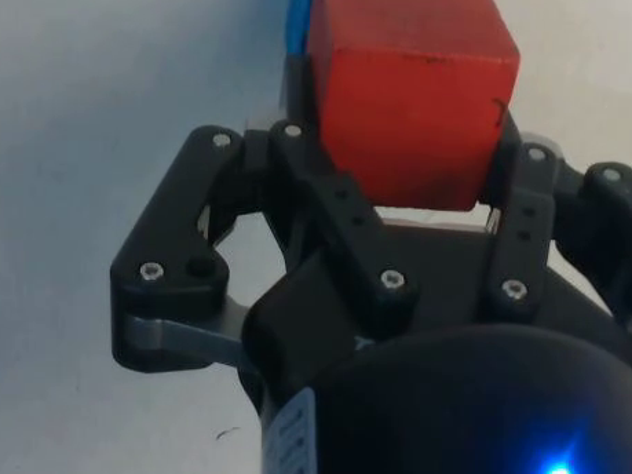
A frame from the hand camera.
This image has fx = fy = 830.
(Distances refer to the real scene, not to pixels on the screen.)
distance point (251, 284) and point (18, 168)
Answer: 117 mm
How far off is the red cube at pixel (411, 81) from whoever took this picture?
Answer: 183 mm
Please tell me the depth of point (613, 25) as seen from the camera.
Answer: 327 mm
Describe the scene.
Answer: A black robotic gripper with jointed fingers has a red block between its fingertips, above a pale grey-white surface. A bit of something blue shows beside the block at the top. A bright blue light glows on the gripper's rounded body at the bottom right.
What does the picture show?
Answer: It shows a black robotic gripper with a red block between its fingers over a pale surface.
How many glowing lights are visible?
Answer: There is one glowing light.
